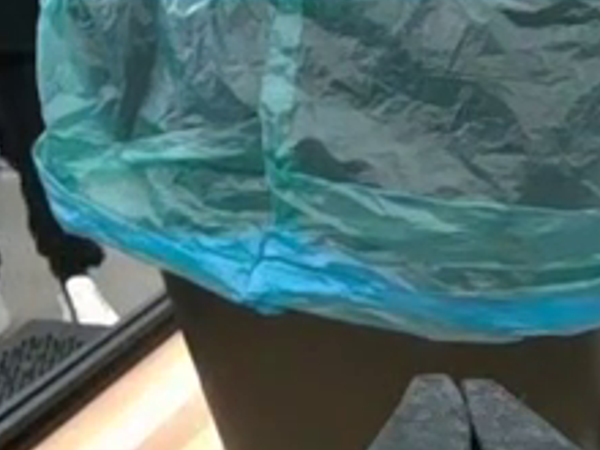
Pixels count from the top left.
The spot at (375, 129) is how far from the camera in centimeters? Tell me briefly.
It's about 21.5 cm away.
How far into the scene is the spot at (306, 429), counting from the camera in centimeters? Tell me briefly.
That's 32.0 cm.
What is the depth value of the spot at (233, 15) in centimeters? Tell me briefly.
It's 23.2 cm away.
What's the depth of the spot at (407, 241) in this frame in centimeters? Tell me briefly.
Looks like 21.6 cm.
